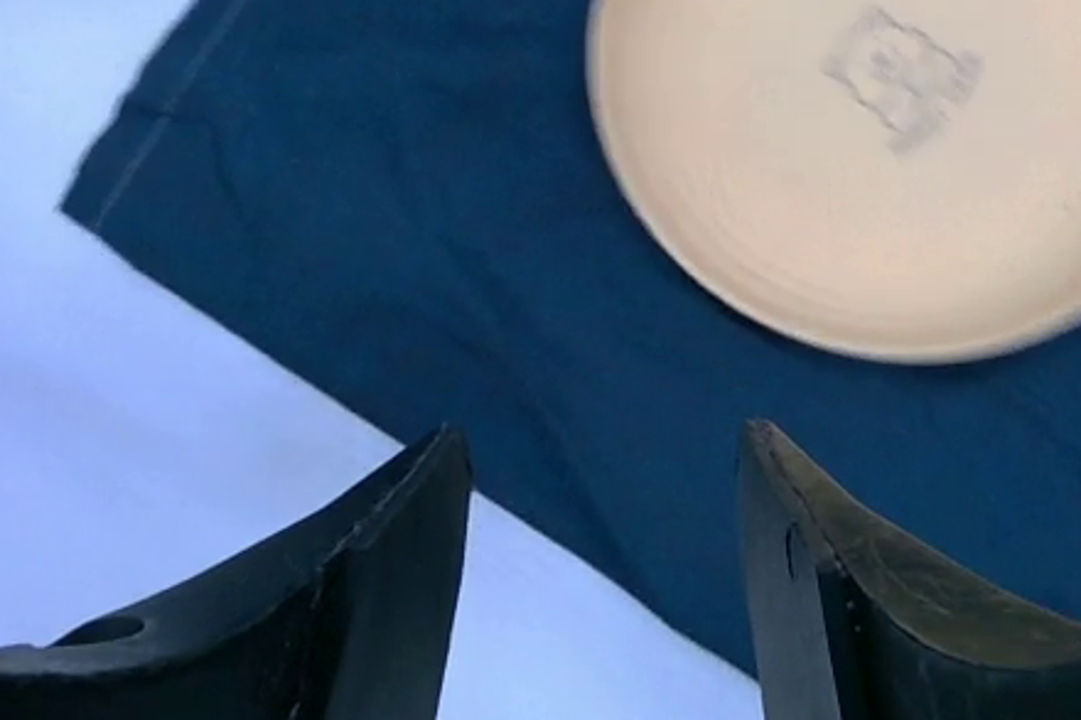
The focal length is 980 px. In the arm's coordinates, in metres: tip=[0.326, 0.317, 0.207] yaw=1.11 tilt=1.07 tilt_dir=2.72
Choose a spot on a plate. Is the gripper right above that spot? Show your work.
Plate: at (912, 38)
Spot straight below the gripper: (663, 483)
Offset right in the picture ≈ 0.088 m
Offset up in the picture ≈ 0.147 m
Picture right, in the arm's axes = (cos(yaw), sin(yaw)) = (cos(1.11), sin(1.11)) = (0.445, 0.896)
Picture up, in the arm's axes = (-sin(yaw), cos(yaw)) = (-0.896, 0.445)
Move = offset right × picture right + offset up × picture up = 0.088 × (0.445, 0.896) + 0.147 × (-0.896, 0.445) = (-0.093, 0.144) m
Goal = tip + move = (0.326, 0.317) + (-0.093, 0.144) = (0.233, 0.461) m
Distance to move = √((-0.093)² + 0.144²) = 0.171 m
Lined up (within 0.02 m)? 0.171 ≥ 0.02, so no
